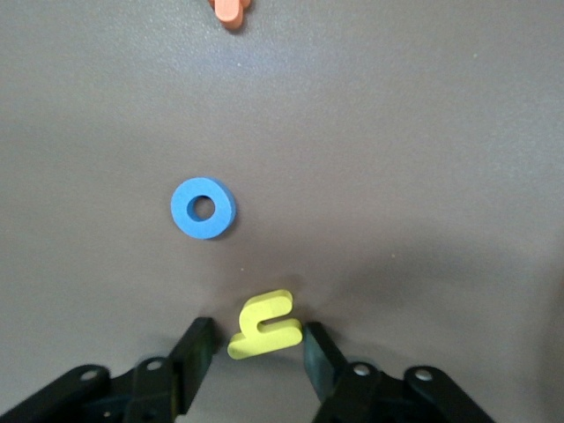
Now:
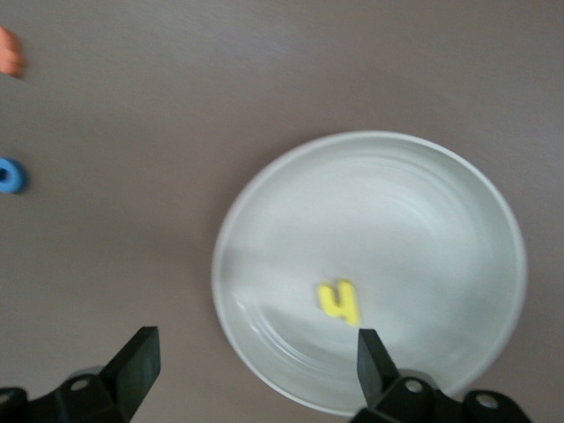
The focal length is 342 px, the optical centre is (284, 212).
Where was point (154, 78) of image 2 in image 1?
[499, 21]
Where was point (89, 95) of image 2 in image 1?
[368, 57]
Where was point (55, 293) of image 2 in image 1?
[265, 404]
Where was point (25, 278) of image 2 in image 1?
[215, 381]
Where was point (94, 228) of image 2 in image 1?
[352, 293]
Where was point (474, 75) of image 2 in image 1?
out of view
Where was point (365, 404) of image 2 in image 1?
on the gripper
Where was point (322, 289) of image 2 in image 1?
out of view
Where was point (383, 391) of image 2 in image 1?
on the gripper
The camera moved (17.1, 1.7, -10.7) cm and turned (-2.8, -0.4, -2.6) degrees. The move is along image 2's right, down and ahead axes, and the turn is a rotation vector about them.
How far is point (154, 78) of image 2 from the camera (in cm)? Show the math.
Same point in image 1: (499, 21)
Lens distortion: small
With the camera's turn undone = (499, 21) rotated by (2.8, 0.4, 2.6) degrees = (518, 8)
Parallax in x = 518 − 154 = 364 px
Pixels from centre = 518 − 284 = 234 px
Depth = (focal length × move right − pixels from centre × move ahead) ÷ parallax = (342 × 17.1 − 234 × (-10.7)) ÷ 364 = (5848.2 − (-2503.8)) ÷ 364 = 8352 ÷ 364 = 22.9 cm
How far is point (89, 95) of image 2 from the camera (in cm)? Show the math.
Same point in image 1: (368, 57)
Lens distortion: small
With the camera's turn undone = (368, 57) rotated by (2.8, 0.4, 2.6) degrees = (380, 40)
Parallax in x = 380 − 89 = 291 px
Pixels from centre = 380 − 284 = 96 px
Depth = (focal length × move right − pixels from centre × move ahead) ÷ parallax = (342 × 17.1 − 96 × (-10.7)) ÷ 291 = (5848.2 − (-1027.2)) ÷ 291 = 6875.4 ÷ 291 = 23.6 cm
